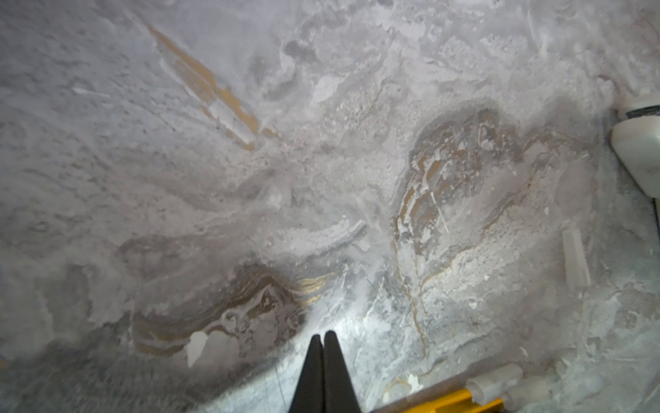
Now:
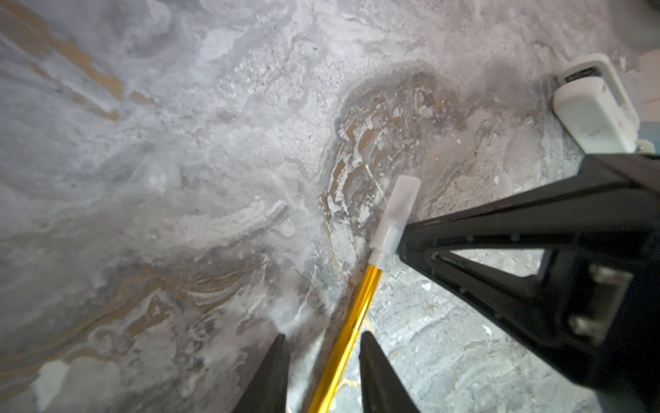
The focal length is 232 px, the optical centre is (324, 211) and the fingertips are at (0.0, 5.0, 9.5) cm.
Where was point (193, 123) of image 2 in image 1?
[303, 154]
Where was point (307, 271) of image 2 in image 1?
[376, 282]
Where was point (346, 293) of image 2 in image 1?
[405, 303]
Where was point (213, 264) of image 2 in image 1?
[308, 269]
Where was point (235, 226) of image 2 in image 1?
[326, 239]
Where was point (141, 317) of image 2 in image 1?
[256, 306]
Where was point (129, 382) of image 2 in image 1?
[244, 355]
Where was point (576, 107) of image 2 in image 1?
[635, 144]
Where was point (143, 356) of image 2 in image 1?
[255, 336]
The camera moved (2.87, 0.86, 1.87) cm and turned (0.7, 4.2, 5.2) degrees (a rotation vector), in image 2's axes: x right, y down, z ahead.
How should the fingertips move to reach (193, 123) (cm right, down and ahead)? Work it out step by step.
Match in image 1: (303, 154)
Lens distortion: small
With the camera's turn undone = (303, 154) rotated by (-0.7, -4.2, -5.2) degrees = (281, 159)
Parallax in x = 281 - 193 = 88 px
Pixels from centre = 281 - 324 = -43 px
Depth = (focal length * move right - pixels from centre * move ahead) / parallax = (232 * 2.87 - (-43) * 1.87) / 88 = (665.84 - (-80.41)) / 88 = 746.25 / 88 = 8.5 cm
Right of the camera ~ -4.8 cm
Down from the camera ~ -3.0 cm
Offset = (right, down, depth) - fingertips = (-4.8, -3.0, 8.5) - (0.0, 5.0, 9.5) = (-4.8, -8.0, -1.0) cm
Between the fingers? no
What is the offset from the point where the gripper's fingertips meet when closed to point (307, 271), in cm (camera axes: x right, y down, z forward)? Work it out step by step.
Match in image 1: (376, 282)
Lens distortion: small
With the camera's turn undone = (376, 282) rotated by (-0.7, -4.2, -5.2) degrees = (365, 280)
Parallax in x = 365 - 307 = 58 px
Pixels from centre = 365 - 324 = 41 px
Depth = (focal length * move right - pixels from centre * move ahead) / parallax = (232 * 2.87 - 41 * 1.87) / 58 = (665.84 - 76.67) / 58 = 589.17 / 58 = 10.2 cm
Right of the camera = (x - centre x) * depth / focal length = (307 - 324) * 10.2 / 232 = -0.7 cm
Down from the camera = (y - centre y) * depth / focal length = (271 - 211) * 10.2 / 232 = 2.6 cm
Offset = (right, down, depth) - fingertips = (-0.7, 2.6, 10.2) - (0.0, 5.0, 9.5) = (-0.7, -2.4, 0.7) cm
Between the fingers? no
